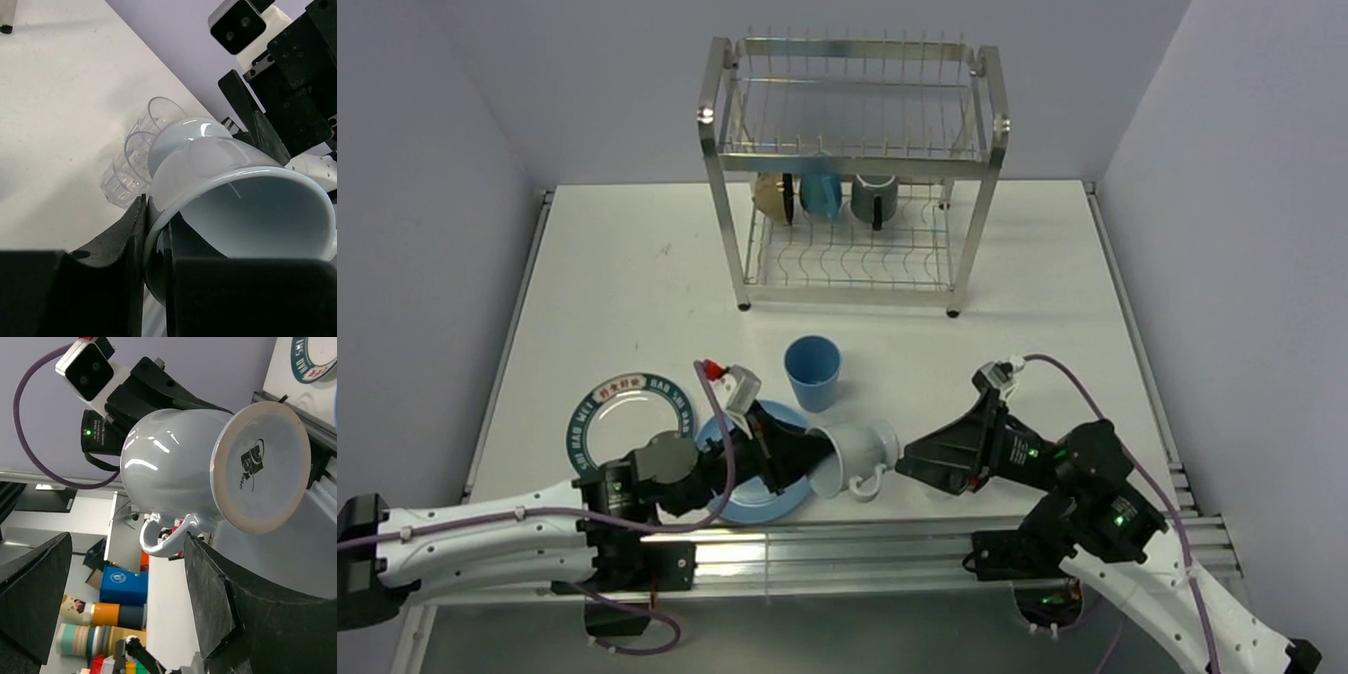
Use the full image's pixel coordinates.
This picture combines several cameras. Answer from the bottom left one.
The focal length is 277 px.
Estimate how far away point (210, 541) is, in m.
1.065
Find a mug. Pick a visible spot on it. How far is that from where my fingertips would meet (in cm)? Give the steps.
Where the fingertips would meet: pixel (127, 538), depth: about 14.9 cm
Mug: pixel (188, 477), depth: about 15.9 cm
Ahead = object depth - fingertip depth = 15.9 - 14.9 = 1.0 cm
Right of the fingertips: about 3.5 cm
Down from the fingertips: about -3.4 cm
Distance = sqrt(ahead^2 + right^2 + down^2) = sqrt(1.0^2 + 3.5^2 + (-3.4)^2) = 5.0 cm
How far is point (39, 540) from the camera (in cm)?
367.0
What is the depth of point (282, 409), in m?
0.134
